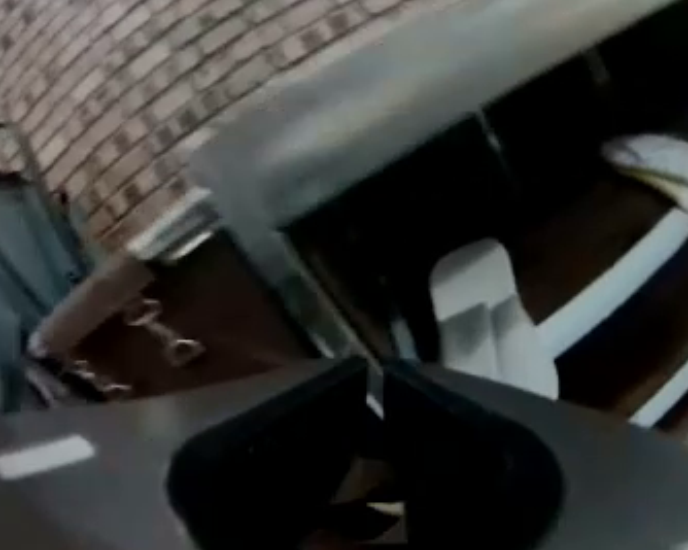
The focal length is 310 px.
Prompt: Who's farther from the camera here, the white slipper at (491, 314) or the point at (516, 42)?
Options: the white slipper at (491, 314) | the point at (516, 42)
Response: the white slipper at (491, 314)

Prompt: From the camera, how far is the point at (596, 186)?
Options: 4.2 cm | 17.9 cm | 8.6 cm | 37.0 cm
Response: 37.0 cm

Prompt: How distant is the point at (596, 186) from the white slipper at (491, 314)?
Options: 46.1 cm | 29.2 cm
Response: 29.2 cm

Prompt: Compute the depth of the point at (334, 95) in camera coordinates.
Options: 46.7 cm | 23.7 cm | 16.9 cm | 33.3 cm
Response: 16.9 cm

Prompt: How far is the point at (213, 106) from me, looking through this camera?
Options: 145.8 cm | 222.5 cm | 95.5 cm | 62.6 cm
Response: 62.6 cm

